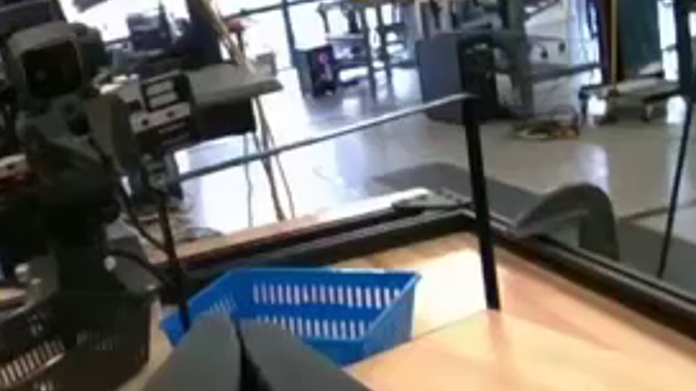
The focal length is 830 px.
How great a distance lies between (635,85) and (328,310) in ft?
12.50

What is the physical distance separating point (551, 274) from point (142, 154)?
348 mm

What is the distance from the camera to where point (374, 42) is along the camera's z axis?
4748 millimetres

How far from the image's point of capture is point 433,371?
19.49 inches

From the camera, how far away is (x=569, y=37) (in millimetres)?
4453

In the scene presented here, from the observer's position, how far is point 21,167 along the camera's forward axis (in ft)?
1.83

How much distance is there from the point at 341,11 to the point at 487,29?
0.83 m

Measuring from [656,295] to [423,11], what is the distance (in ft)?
13.74

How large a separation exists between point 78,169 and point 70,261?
6.98 inches

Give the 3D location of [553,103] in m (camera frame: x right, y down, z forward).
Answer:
(0.980, -0.455, 4.442)

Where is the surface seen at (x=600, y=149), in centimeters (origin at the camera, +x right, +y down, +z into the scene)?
(103.1, -19.4, 383.9)

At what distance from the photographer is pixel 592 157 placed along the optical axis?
3.72 m

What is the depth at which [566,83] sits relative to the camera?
443.0 cm

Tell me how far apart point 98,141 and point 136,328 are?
0.537 ft

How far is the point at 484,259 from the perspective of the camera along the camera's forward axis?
586mm

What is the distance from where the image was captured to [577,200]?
73.5 cm

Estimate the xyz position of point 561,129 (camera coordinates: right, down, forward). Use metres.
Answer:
(0.963, -0.311, 4.211)

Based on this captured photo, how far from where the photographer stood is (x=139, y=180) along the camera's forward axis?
23.56 inches
